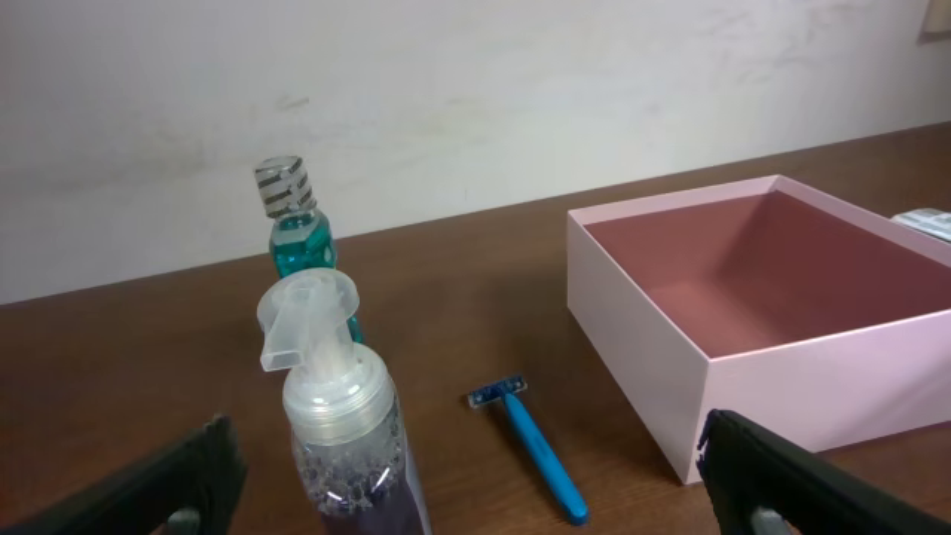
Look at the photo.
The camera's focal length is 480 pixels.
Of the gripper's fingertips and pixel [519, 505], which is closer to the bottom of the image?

Pixel [519, 505] is nearer the bottom of the image than the gripper's fingertips.

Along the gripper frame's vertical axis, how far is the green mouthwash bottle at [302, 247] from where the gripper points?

For the arm to point straight at the green mouthwash bottle at [302, 247], its up/down shift in the gripper frame is 5 cm down.

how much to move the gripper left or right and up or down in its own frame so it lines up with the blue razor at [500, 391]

To center the blue razor at [500, 391] on the tool axis, the gripper moves 2 cm right and 15 cm down.

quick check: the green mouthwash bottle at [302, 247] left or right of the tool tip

Aligning the TCP with the green mouthwash bottle at [302, 247] requires a shift to the left.

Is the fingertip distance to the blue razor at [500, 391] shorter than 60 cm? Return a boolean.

True

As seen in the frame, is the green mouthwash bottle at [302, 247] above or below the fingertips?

The green mouthwash bottle at [302, 247] appears above the fingertips in the frame.

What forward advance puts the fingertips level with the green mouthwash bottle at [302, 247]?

Counting only the direction the gripper points, the green mouthwash bottle at [302, 247] is ahead of the jaw tips by 21 cm.

